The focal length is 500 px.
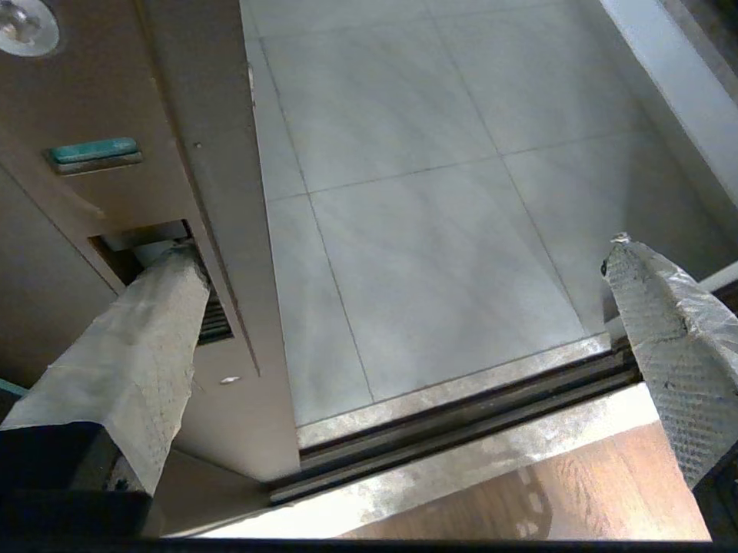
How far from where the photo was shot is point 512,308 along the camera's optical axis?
1.39m

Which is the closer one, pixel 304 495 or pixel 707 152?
pixel 304 495

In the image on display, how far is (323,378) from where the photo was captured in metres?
1.27

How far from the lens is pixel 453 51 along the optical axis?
5.849ft

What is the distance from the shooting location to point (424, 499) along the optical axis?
1.13m

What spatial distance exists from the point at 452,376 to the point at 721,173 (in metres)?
1.13

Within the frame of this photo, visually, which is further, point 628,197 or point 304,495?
point 628,197

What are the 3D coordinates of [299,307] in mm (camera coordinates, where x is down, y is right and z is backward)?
(85, -186, -1340)

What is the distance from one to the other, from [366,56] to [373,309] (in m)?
0.93

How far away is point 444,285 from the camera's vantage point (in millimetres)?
1405

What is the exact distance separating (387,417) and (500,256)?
57.4cm

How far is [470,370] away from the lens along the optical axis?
130.7cm

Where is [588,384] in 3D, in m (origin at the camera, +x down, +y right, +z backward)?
(0.286, 0.580, -1.306)

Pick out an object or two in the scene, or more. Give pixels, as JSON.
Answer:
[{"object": "glass balcony door", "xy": [30, 200]}]

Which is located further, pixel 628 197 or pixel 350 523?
pixel 628 197

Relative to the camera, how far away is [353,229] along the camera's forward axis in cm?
145.1

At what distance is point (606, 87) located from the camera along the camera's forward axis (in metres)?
1.77

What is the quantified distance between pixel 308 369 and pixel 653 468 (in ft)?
2.91
